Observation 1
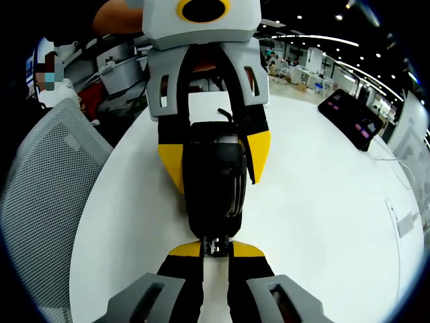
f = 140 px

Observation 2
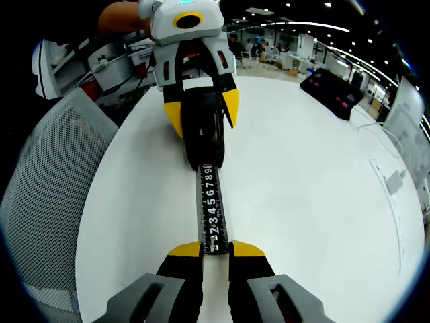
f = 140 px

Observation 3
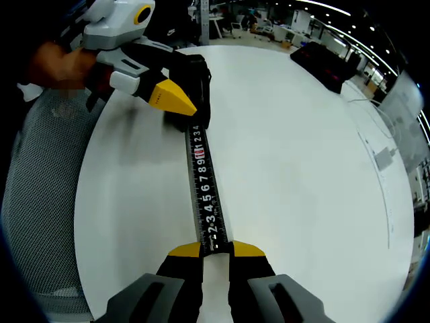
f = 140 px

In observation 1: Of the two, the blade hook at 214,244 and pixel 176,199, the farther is pixel 176,199.
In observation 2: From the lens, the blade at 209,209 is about 13.7 cm away.
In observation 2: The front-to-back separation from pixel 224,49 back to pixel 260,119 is 12.5 cm.
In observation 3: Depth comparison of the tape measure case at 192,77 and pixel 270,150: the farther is pixel 270,150.
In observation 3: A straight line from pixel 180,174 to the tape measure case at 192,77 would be 11.5 cm long.
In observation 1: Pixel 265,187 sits 17.5 cm from the camera.
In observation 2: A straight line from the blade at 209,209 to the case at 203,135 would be 8.0 cm long.
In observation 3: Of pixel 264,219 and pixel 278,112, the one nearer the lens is pixel 264,219.
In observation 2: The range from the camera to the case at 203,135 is 15.4 cm.
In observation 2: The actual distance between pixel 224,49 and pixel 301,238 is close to 23.4 cm.
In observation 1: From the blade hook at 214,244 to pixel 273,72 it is 507.5 cm.
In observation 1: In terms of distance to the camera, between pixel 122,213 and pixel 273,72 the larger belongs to pixel 273,72.
